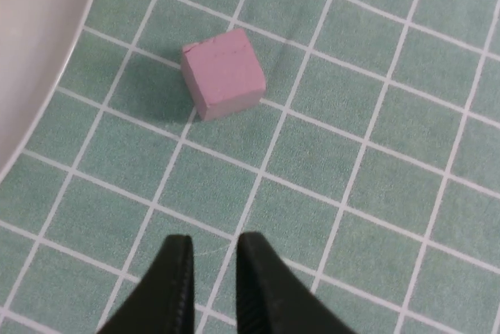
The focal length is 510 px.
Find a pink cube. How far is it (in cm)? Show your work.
Position in the image: (222, 71)
Opposite edges: (211, 38), (235, 111)
Span in pixels = sqrt((235 - 211)**2 + (111 - 38)**2) = 77 px
Actual span ~ 4.3 cm
Distance = focal length * actual span / span in pixels = 510 * 4.3 / 77 = 28.5 cm
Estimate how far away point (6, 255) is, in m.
0.28
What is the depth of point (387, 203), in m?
0.29
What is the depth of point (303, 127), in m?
0.30
